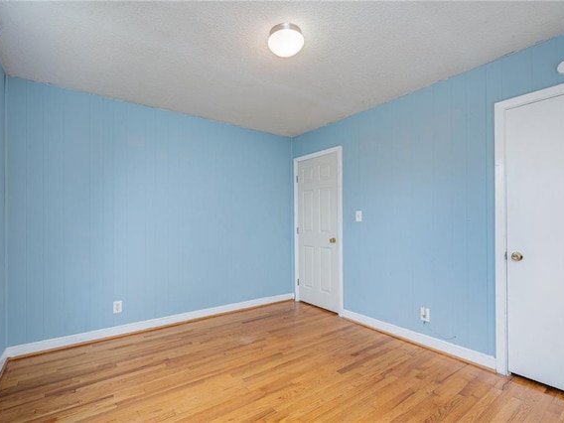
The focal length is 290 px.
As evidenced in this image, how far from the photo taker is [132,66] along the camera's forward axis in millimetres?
2368

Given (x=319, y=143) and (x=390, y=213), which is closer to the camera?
(x=390, y=213)

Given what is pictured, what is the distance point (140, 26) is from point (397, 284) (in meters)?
3.12

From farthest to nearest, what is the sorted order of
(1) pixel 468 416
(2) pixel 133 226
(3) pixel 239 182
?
(3) pixel 239 182 > (2) pixel 133 226 > (1) pixel 468 416

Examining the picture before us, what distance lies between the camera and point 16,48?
2.09 m

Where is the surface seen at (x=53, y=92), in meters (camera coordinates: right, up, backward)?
(-2.14, 1.11, -2.66)

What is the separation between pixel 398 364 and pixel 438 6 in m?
2.57

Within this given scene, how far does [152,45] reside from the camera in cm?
209

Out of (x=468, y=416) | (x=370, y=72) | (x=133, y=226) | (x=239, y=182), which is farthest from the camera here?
(x=239, y=182)

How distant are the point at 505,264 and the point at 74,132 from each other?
3.93 metres

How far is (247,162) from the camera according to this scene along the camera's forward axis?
13.1 ft

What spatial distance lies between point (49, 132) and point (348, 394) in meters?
3.34

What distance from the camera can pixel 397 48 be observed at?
2.20 metres

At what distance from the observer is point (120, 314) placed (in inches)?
117

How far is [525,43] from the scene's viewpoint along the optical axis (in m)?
2.17

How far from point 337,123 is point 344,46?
5.26 feet

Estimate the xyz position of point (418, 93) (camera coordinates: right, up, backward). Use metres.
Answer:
(1.32, 1.14, -2.90)

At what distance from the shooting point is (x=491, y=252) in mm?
2392

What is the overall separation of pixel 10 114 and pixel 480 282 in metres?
4.24

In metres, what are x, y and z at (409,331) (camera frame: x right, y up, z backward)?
(1.25, -1.18, -2.93)

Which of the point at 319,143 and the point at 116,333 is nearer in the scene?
the point at 116,333

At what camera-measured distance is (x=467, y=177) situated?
2.54 m

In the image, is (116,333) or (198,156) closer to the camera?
(116,333)
